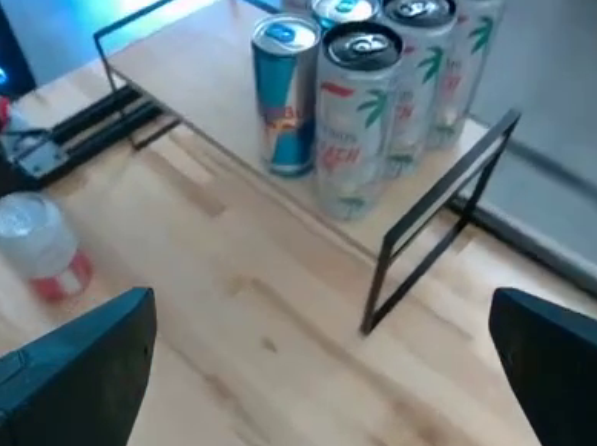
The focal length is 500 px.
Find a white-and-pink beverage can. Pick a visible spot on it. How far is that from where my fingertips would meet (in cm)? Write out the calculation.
Where the fingertips would meet: pixel (338, 315), depth ≈ 10.9 cm
White-and-pink beverage can: pixel (37, 242), depth ≈ 47.2 cm
Forward = object depth - fingertip depth = 47.2 - 10.9 = 36.3 cm
Right of the fingertips ≈ -24.9 cm
Down from the fingertips ≈ -0.7 cm
Distance = √(forward² + right² + down²) = √(36.3² + (-24.9)² + (-0.7)²) = 44.0 cm
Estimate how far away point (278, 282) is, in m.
0.569
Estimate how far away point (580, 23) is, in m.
2.366
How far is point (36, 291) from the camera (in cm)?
56.7
